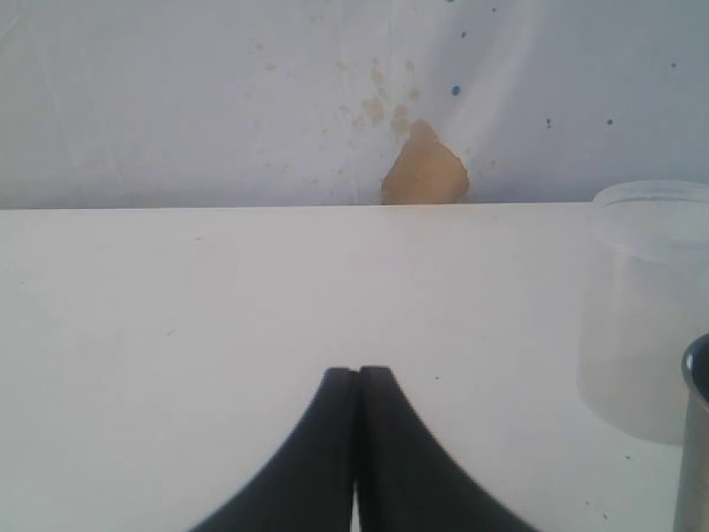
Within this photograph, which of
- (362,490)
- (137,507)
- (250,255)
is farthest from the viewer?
(250,255)

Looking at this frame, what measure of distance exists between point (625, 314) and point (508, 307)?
6.61 inches

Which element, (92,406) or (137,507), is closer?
(137,507)

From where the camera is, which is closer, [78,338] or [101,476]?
[101,476]

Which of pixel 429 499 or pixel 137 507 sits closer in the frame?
pixel 429 499

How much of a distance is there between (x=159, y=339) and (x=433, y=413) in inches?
9.21

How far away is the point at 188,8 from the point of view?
0.653 m

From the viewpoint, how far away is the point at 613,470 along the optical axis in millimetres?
348

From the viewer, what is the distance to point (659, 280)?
12.65 inches

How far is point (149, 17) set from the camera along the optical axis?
660mm

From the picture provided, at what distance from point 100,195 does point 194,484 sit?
538mm

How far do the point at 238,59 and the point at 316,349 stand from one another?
393 mm

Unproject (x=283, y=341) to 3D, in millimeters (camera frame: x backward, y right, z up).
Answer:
(-472, -58, -61)

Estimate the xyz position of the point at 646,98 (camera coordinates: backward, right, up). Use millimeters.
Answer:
(-680, 341, 197)

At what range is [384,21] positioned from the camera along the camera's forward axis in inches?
25.65

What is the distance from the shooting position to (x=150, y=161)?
743mm

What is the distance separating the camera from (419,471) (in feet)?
0.257

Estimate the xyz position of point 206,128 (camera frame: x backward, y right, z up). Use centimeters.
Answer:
(-71.8, -18.6, 17.2)

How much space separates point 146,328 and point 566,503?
348mm

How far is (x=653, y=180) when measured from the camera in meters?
0.729

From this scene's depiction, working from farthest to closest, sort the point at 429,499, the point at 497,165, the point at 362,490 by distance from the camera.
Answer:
the point at 497,165 > the point at 362,490 > the point at 429,499

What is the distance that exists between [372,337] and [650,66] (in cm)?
47.2

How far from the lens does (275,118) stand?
2.321ft
